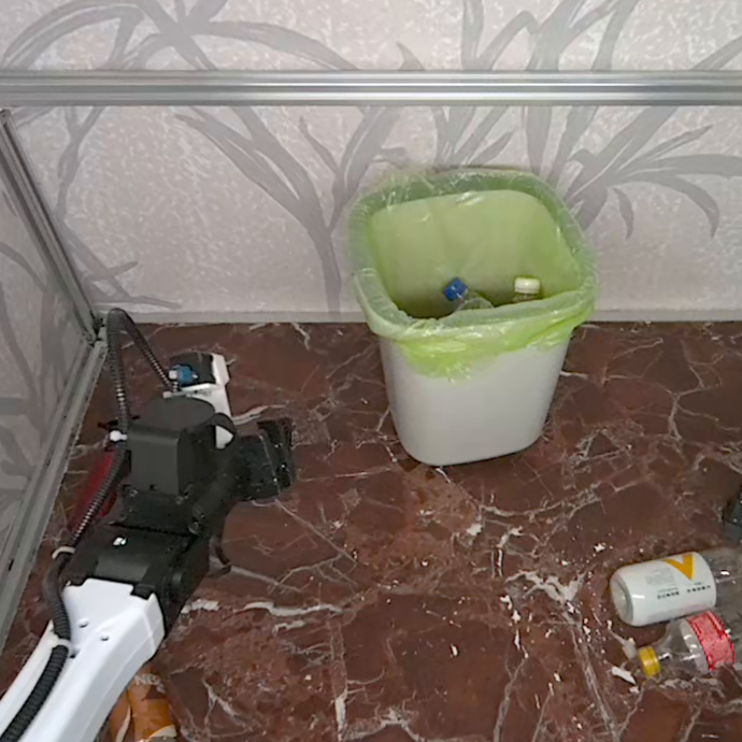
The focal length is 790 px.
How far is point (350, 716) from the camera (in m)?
0.858
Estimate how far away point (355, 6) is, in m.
0.922
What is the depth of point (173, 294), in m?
1.251
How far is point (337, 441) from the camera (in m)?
1.099
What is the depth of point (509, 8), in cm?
92.4
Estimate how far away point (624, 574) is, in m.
0.908
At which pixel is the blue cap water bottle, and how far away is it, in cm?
(458, 289), 106.0 cm
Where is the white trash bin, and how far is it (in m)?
(496, 410), 1.058 m
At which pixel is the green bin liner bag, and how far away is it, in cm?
(462, 272), 108.1 cm
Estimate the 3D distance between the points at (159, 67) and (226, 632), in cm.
68.5
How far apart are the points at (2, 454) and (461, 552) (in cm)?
62.2
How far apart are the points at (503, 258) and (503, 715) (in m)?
0.565
